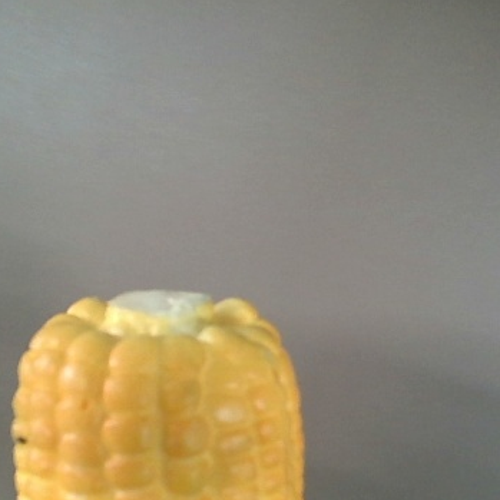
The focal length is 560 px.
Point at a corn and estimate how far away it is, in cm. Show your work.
Location: (156, 429)
Opposite edges: (16, 470), (303, 470)
Apparent size = 303 - 16 = 287 px
Actual size ~ 5.5 cm
Depth = focal length * actual size / apparent size = 560 * 5.5 / 287 = 10.7 cm
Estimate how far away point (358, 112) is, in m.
0.285
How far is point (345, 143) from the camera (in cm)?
28.8
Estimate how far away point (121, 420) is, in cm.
9.7
